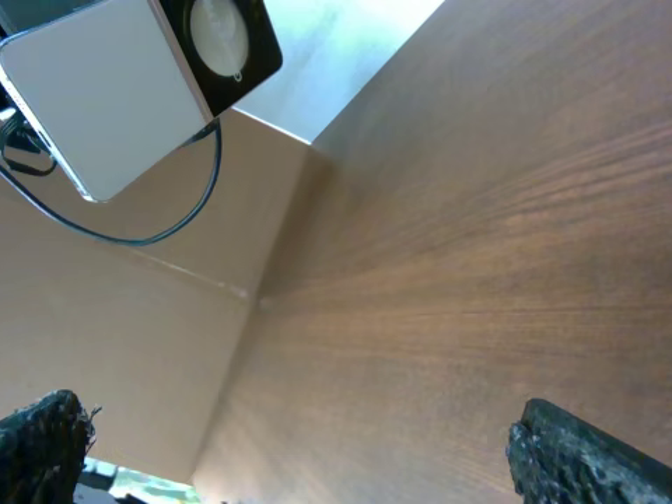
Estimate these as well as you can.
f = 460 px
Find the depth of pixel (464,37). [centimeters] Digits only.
55
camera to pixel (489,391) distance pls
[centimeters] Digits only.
29
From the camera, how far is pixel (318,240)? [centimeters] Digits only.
76
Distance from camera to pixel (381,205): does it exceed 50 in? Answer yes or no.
no
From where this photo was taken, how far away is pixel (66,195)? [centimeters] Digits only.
89
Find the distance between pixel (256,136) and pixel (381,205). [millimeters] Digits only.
610
